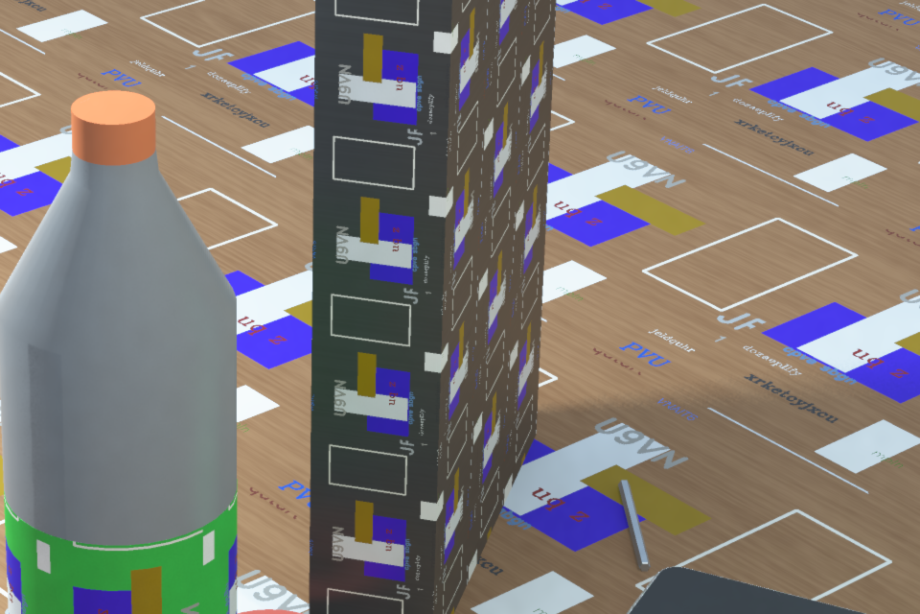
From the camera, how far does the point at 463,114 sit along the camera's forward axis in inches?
52.35

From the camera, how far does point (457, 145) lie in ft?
4.353

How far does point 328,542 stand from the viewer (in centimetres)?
140.6

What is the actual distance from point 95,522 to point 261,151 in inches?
27.80

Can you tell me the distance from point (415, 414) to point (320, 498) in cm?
6.2

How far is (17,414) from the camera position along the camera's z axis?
1198 mm

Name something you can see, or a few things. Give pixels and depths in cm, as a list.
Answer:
- bottle [119, 390]: 117.5 cm

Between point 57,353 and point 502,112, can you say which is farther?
point 502,112

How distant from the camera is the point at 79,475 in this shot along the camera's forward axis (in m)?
1.193

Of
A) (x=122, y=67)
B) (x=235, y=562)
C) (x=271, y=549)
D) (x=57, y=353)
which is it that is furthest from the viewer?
(x=122, y=67)

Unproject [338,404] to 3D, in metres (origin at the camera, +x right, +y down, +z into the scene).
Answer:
(-0.051, 0.041, 1.374)

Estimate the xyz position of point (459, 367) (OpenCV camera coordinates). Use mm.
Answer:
(0, 26, 1393)

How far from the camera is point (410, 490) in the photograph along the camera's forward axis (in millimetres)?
1385

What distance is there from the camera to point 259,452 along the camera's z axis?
1579 millimetres

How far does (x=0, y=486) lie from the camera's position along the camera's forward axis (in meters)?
1.543

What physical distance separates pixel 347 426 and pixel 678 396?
0.306 metres

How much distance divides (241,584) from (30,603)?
0.249 m

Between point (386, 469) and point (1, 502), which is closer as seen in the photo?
point (386, 469)
